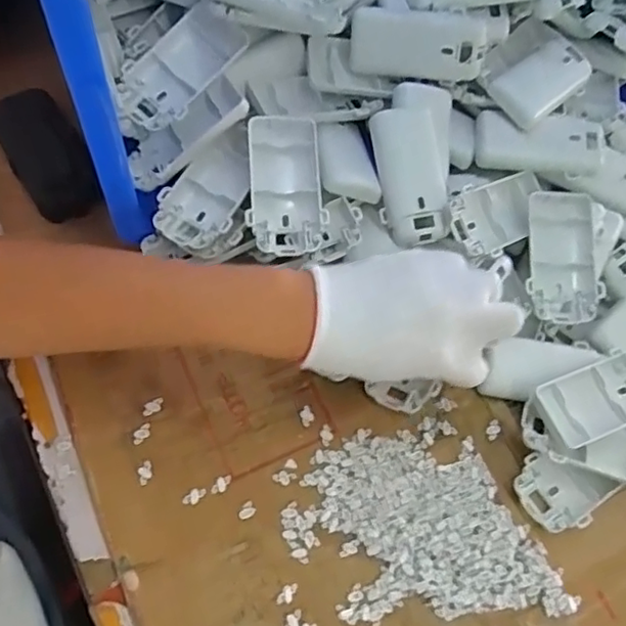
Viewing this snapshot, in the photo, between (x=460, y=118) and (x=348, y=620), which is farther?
(x=460, y=118)

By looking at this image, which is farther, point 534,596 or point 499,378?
point 499,378

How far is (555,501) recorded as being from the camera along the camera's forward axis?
41.5cm

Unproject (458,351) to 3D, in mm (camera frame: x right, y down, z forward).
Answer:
(87, 23, 367)

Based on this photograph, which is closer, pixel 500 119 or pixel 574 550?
pixel 574 550

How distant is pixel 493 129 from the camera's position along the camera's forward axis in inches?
17.82

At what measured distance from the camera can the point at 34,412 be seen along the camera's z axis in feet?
1.36

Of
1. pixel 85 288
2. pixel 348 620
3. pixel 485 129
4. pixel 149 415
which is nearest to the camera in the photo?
pixel 85 288

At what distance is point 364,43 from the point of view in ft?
1.45

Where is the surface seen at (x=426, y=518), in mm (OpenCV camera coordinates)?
(72, 131, 396)

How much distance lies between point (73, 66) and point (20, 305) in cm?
12.9

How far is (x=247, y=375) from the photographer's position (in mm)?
435

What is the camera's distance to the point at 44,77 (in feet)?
1.60

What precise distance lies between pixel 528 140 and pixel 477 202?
6.7 centimetres

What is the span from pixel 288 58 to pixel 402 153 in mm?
116

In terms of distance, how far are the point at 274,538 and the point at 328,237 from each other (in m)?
0.20

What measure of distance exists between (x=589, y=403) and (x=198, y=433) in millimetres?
261

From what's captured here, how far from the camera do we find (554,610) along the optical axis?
1.263 feet

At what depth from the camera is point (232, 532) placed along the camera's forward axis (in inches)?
15.51

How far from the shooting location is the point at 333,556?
39.0cm

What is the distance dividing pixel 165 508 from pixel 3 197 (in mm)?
264

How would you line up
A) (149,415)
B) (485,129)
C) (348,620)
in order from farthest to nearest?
1. (485,129)
2. (149,415)
3. (348,620)

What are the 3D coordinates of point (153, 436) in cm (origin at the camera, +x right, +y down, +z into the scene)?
(-10.5, 8.1, 41.1)
